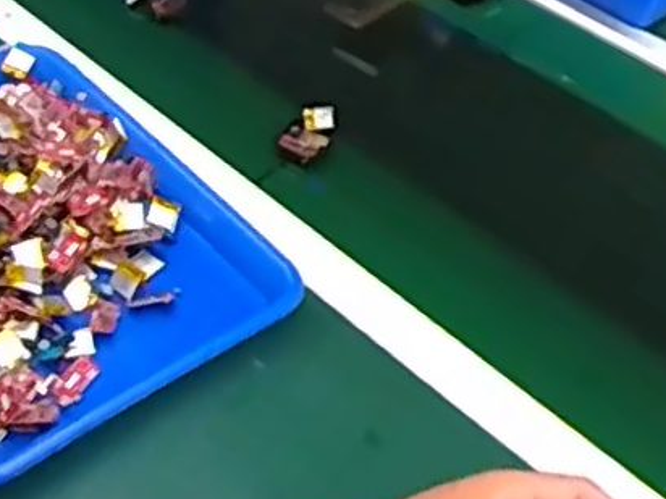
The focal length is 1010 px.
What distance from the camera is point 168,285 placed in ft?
2.100

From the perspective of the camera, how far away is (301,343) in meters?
0.608

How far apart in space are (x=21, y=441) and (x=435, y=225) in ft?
1.286

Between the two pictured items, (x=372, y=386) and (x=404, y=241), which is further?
(x=404, y=241)

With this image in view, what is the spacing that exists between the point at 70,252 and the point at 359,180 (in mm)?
248

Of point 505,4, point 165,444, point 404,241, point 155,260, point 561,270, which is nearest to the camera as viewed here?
point 165,444

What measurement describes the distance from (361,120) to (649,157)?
1.282 ft

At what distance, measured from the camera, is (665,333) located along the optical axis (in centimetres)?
128.9

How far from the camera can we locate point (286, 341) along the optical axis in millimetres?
607

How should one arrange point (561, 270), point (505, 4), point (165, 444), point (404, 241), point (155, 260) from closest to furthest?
point (165, 444) < point (155, 260) < point (404, 241) < point (505, 4) < point (561, 270)

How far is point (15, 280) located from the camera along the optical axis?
0.603 m

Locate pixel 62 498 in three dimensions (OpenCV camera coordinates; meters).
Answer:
(-0.149, 0.137, 0.552)

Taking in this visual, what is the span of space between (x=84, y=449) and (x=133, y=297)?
0.338 feet

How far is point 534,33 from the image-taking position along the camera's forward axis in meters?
0.970

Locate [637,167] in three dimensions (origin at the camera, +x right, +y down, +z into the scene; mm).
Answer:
(374, -102, 1275)

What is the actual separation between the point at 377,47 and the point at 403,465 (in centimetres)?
91.2

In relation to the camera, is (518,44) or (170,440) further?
(518,44)

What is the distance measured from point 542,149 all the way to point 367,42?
28.5 centimetres

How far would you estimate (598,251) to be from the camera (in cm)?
130.8

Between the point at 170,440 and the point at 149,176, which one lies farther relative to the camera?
the point at 149,176

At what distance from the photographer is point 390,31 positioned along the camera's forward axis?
1372 millimetres

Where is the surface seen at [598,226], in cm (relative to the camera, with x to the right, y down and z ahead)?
(33.3, -2.9, 130.0)

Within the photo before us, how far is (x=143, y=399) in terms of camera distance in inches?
22.70
